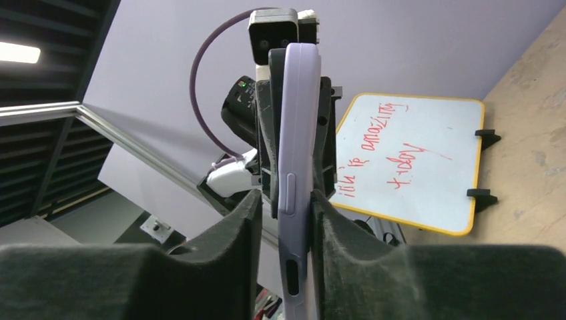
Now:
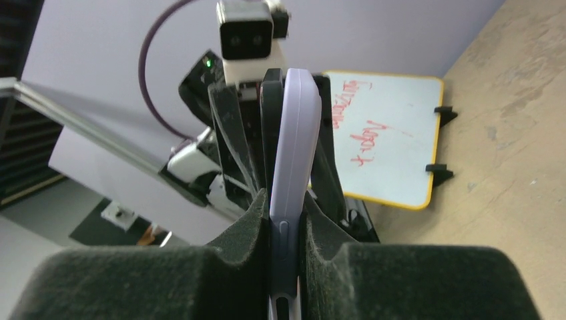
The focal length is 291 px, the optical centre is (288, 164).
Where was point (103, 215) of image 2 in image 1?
[142, 227]
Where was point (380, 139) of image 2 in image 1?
[417, 161]
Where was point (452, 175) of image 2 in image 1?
[496, 201]
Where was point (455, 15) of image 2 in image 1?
[496, 37]
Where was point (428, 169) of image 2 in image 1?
[469, 193]
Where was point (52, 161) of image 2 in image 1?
[101, 175]
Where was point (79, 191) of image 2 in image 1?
[121, 203]
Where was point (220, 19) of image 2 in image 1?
moved
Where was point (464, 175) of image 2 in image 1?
[510, 201]
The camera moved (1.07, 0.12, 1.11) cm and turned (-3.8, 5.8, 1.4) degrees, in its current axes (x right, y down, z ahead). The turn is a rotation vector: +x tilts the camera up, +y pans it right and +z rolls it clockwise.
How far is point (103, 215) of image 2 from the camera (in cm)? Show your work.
Same point in image 1: (142, 227)
Lens distortion: small
Corrected for the turn = (142, 227) rotated by (3.8, -5.8, -1.4) degrees = (107, 214)
Parallax in x = 107 − 103 = 4 px, too small to triangulate
Depth ≈ 119.0 cm
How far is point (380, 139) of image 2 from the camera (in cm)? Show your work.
Same point in image 1: (417, 161)
Lens distortion: small
Corrected for the turn = (417, 161) rotated by (3.8, -5.8, -1.4) degrees = (383, 139)
Parallax in x = 383 − 380 = 3 px, too small to triangulate
Depth ≈ 53.9 cm
